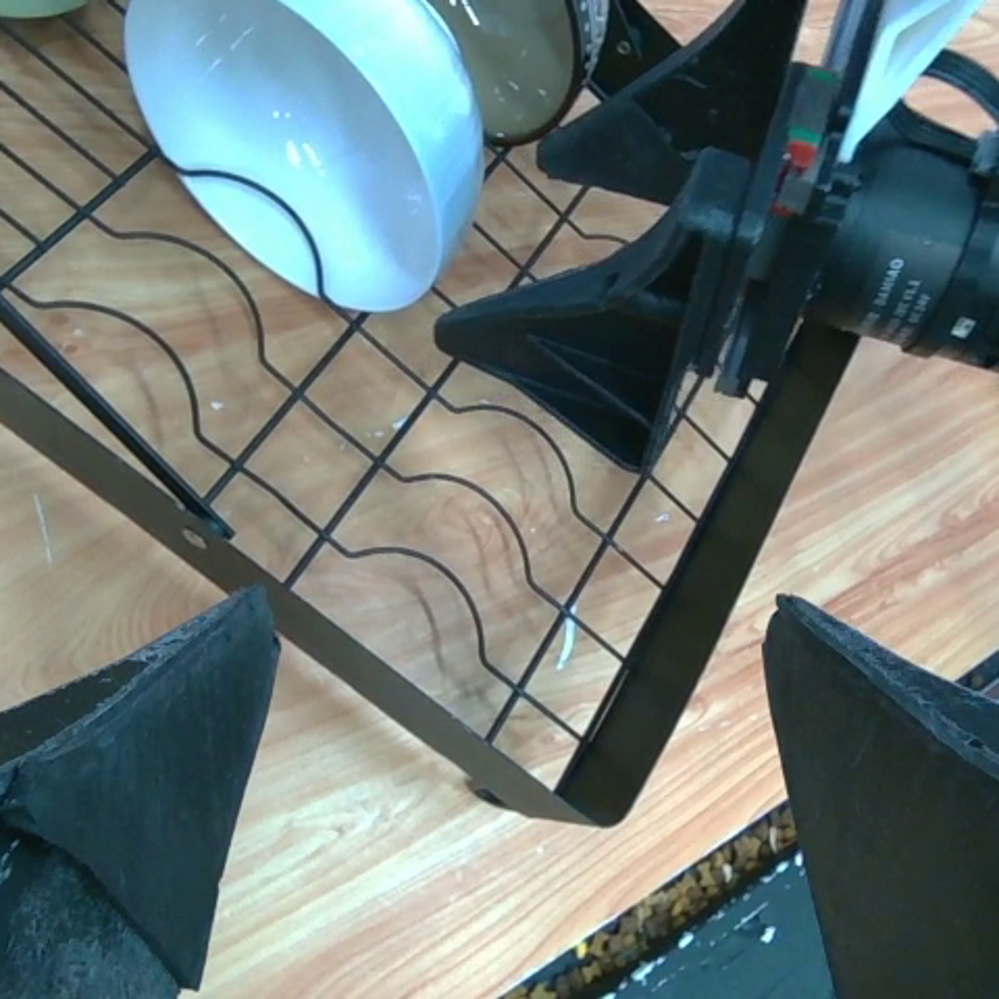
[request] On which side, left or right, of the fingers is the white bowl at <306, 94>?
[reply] left
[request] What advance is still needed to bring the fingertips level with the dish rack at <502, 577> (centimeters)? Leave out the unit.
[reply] 12.5
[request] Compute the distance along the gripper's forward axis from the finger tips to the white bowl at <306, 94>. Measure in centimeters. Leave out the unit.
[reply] 22.5
